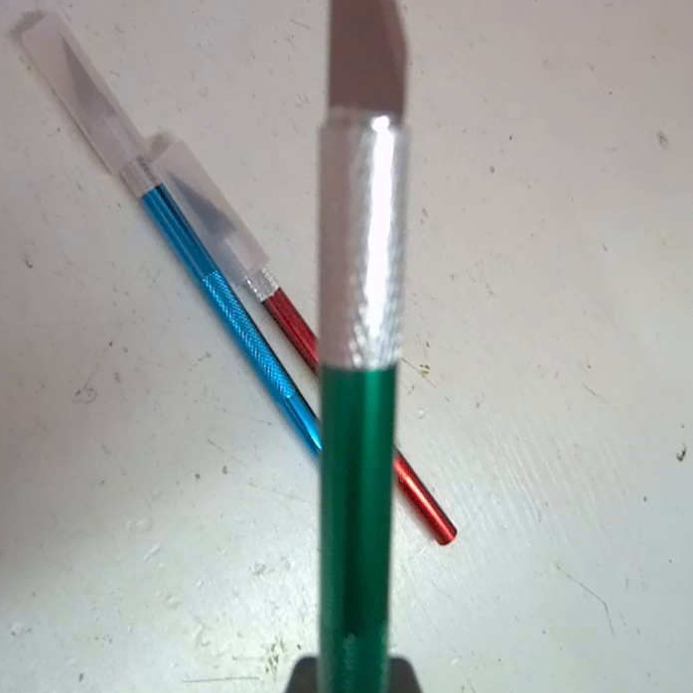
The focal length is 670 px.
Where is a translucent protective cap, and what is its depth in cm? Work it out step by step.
Pixel: (239, 255)
Endpoints: (155, 141), (268, 295)
Size in the image = √((268 − 155)² + (295 − 141)²) = 191 px
Real size ≈ 5.2 cm
Depth = focal length × real size ÷ size in the image = 670 × 5.2 ÷ 191 = 18.2 cm
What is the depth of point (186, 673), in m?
0.18
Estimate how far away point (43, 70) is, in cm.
17.2
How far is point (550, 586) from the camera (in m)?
0.23
